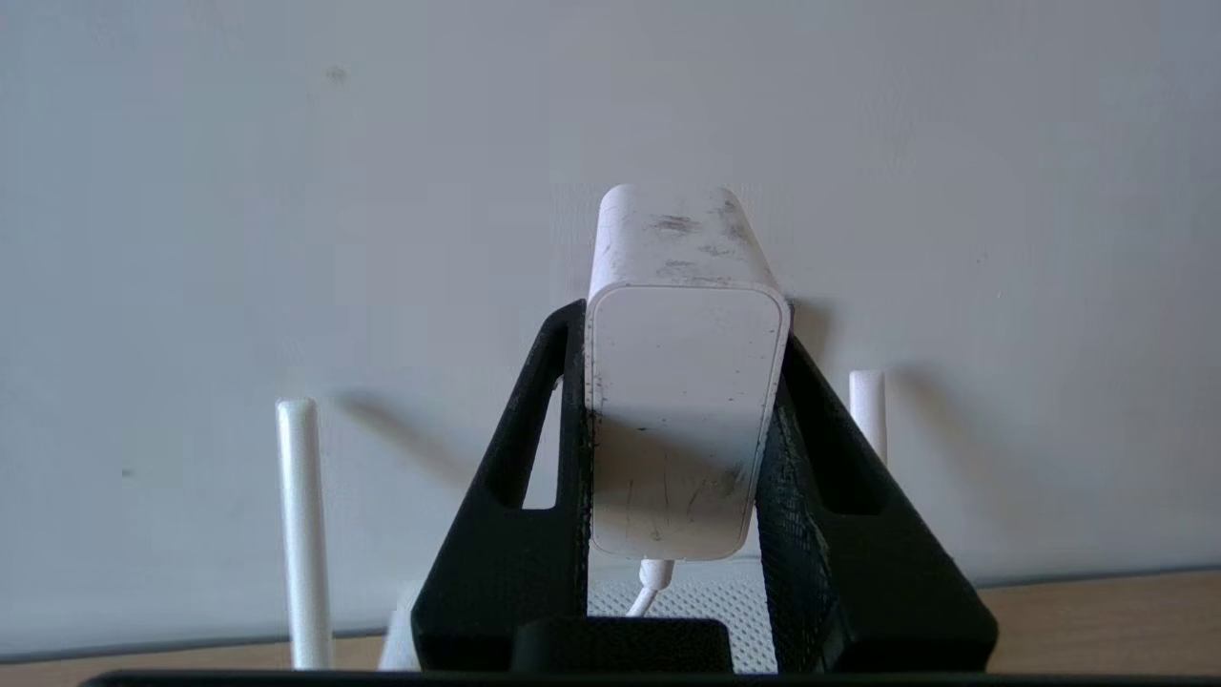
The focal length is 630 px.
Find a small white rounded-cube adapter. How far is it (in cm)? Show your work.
Location: (682, 420)
Edge pixels: (586, 371), (779, 376)
Size in the image = √((779 − 586)² + (376 − 371)²) = 193 px
Actual size ≈ 3.0 cm
Distance = focal length × actual size ÷ size in the image = 630 × 3.0 ÷ 193 = 9.8 cm
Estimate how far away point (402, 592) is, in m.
0.328
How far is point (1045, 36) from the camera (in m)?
0.239
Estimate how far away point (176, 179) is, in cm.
24.0
